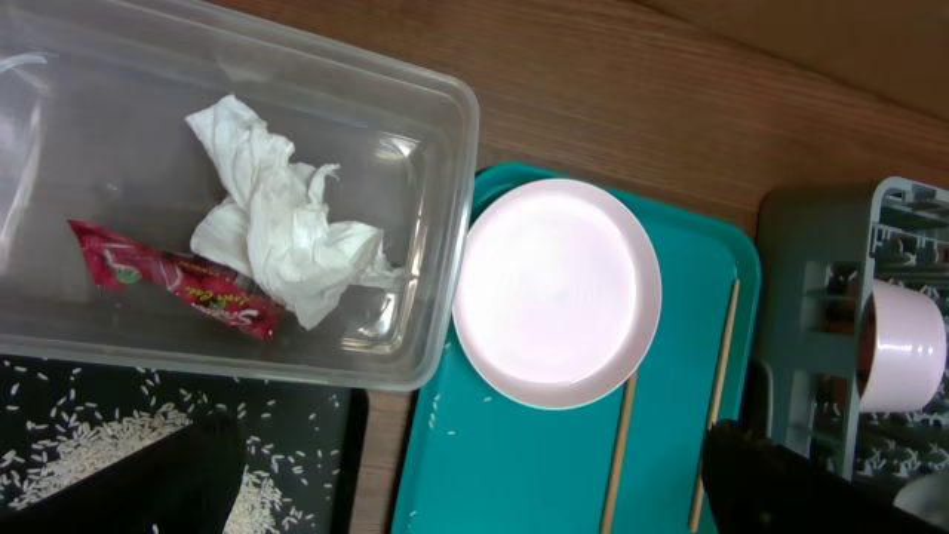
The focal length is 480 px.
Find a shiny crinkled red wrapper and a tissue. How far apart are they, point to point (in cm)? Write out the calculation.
Shiny crinkled red wrapper: pixel (126, 261), depth ≈ 30.0 cm
Tissue: pixel (264, 235), depth ≈ 30.0 cm
Difference across the image ≈ 9.0 cm
Depth difference = 30.0 − 30.0 = 0.0 cm
Total distance = √(difference across the image² + depth difference²) = √(9.0² + 0.0²) = 9.0 cm
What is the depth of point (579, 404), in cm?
40.0
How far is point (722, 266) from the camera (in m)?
0.459
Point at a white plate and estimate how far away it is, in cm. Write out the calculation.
Location: (558, 301)
Opposite edges: (536, 407), (582, 183)
Size in pixels = √((582 − 536)² + (407 − 183)²) = 229 px
Real size ≈ 18.6 cm
Depth = focal length × real size ÷ size in pixels = 480 × 18.6 ÷ 229 = 39.0 cm
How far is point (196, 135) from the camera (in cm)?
31.1
